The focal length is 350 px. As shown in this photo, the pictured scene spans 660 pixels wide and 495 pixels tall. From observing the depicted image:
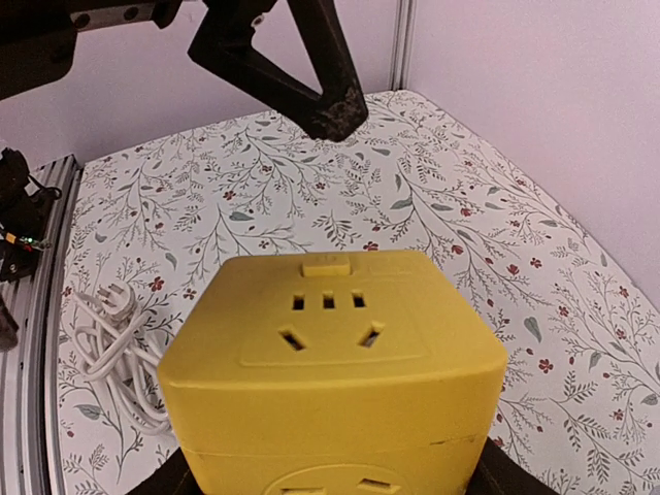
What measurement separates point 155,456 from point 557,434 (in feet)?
1.19

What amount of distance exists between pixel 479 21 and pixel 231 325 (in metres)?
0.65

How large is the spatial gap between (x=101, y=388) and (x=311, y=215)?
1.035ft

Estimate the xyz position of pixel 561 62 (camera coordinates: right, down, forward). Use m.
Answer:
(0.329, -0.262, 0.382)

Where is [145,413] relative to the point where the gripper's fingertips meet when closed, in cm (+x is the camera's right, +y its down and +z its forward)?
(-16.9, 9.9, 17.0)

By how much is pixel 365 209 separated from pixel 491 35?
0.38 metres

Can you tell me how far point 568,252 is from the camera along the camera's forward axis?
40.5 cm

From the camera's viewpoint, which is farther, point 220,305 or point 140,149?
point 140,149

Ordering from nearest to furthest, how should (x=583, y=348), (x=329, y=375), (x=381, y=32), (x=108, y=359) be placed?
(x=329, y=375)
(x=108, y=359)
(x=583, y=348)
(x=381, y=32)

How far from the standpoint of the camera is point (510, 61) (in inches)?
18.41

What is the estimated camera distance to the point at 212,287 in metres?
0.08

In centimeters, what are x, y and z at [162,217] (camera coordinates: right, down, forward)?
(-22.7, -3.8, 43.6)

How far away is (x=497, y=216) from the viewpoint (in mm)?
450

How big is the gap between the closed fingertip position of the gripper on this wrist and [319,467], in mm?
44

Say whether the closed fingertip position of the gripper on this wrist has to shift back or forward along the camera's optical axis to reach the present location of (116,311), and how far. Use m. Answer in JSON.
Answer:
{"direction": "forward", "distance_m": 0.193}

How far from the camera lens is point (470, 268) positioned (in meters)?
0.39

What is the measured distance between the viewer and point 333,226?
1.403ft

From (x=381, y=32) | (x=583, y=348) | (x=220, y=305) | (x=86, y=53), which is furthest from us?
(x=381, y=32)

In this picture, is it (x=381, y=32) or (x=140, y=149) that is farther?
(x=381, y=32)

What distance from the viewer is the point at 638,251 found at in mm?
354

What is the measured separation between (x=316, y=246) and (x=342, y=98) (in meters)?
0.31

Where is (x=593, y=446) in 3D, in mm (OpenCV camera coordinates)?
(252, 193, 234)

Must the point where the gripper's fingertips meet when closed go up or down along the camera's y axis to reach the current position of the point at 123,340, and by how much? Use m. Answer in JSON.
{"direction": "down", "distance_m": 0.034}

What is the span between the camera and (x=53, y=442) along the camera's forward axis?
0.739 feet

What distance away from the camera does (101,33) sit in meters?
0.44

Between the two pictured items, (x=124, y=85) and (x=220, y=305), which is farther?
(x=124, y=85)

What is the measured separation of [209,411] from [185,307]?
32.7 cm
